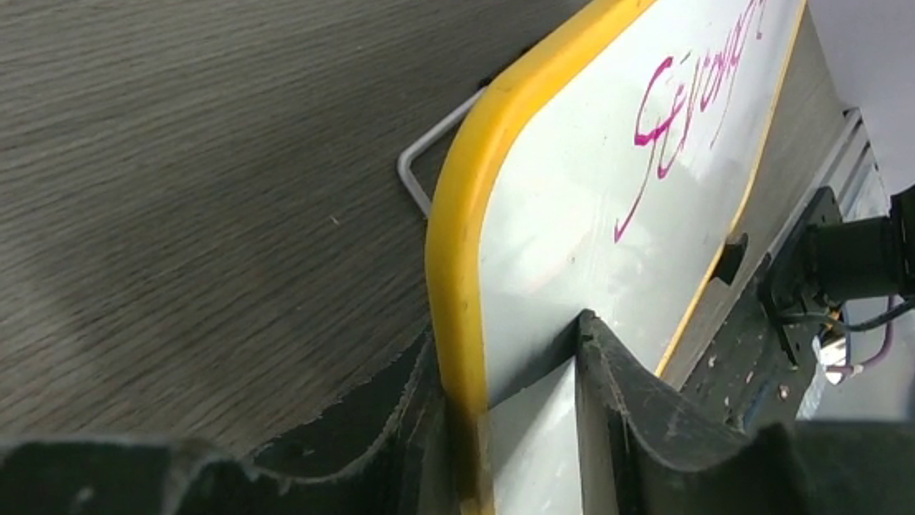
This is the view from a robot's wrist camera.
1. If a crop mistakenly cut the writing @ column 699, row 83 out of the photo, which half was kept, left or right?
left
2. Sorting detections by x descending, would the writing @ column 699, row 83 come after or before an object sitting exactly at the image centre?
before
